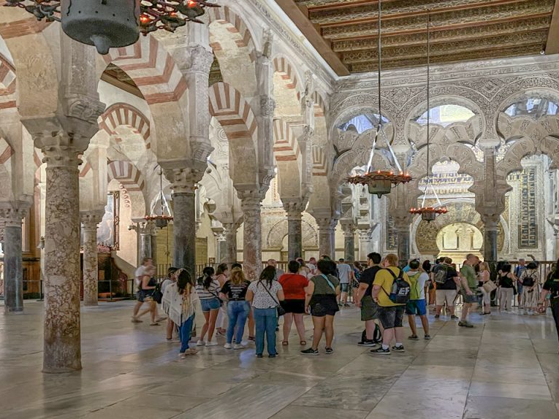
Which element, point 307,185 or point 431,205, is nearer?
point 307,185

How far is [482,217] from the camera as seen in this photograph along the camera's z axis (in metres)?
13.4

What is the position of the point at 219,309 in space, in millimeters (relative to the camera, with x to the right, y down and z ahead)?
(-676, 1136, 7349)

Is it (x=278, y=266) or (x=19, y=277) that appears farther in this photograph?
(x=278, y=266)

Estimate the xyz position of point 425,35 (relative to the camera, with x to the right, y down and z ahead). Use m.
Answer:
(2.82, -3.37, 12.41)

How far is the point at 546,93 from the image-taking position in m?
13.1

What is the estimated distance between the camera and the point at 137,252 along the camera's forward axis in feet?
56.6

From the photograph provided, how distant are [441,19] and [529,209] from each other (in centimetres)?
1089

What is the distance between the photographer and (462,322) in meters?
8.57

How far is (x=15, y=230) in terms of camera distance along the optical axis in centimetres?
1120

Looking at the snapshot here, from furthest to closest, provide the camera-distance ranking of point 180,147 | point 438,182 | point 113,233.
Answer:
1. point 438,182
2. point 113,233
3. point 180,147

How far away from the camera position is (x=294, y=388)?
4675 mm

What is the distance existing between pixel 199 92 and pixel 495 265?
7.56 m

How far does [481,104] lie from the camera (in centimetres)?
1351

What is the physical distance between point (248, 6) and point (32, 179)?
4805 millimetres

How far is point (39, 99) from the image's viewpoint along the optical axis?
560 cm

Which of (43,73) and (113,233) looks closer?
(43,73)

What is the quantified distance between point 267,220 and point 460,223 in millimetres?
6842

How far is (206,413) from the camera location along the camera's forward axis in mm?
3975

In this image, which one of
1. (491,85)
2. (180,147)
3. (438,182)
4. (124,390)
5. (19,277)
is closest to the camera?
(124,390)

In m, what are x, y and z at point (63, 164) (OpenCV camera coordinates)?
(-1.85, -0.38, 5.61)

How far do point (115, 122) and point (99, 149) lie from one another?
69cm

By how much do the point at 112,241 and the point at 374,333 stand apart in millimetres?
12260
